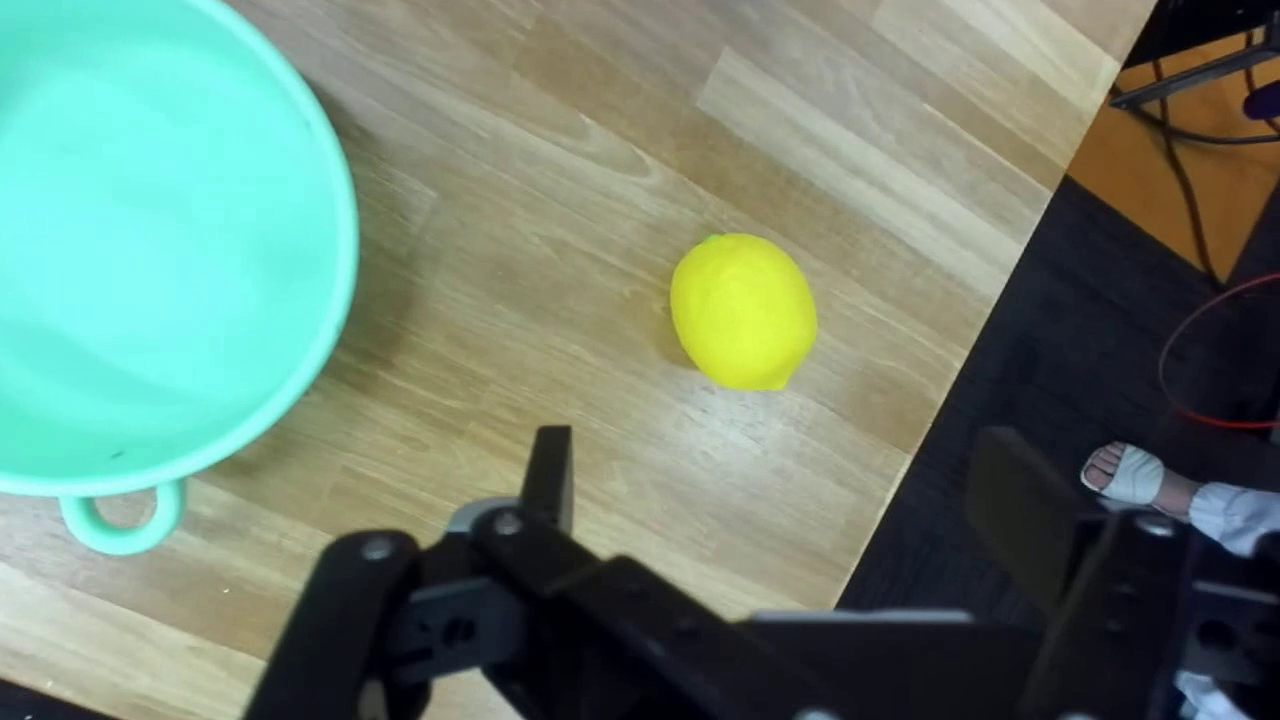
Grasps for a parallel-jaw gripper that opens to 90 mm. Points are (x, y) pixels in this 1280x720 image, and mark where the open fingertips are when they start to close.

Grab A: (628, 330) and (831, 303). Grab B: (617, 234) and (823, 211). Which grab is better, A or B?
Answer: A

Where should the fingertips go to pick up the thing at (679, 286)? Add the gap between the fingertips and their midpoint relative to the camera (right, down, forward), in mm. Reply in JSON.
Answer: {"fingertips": [[724, 413], [740, 208]], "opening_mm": 79, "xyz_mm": [36, -20, 283]}

